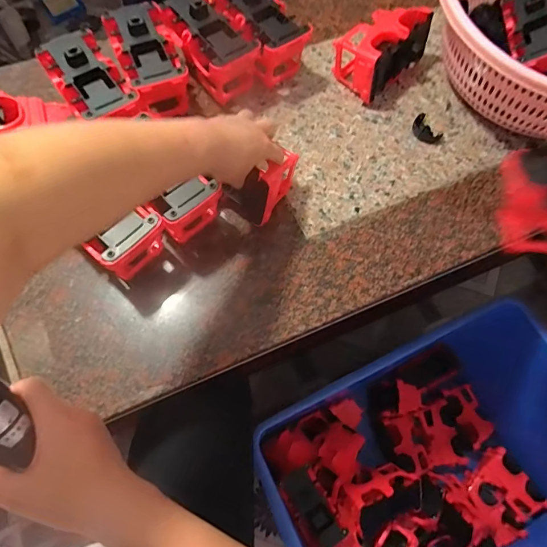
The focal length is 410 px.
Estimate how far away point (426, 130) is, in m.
0.61
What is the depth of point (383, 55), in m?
0.59
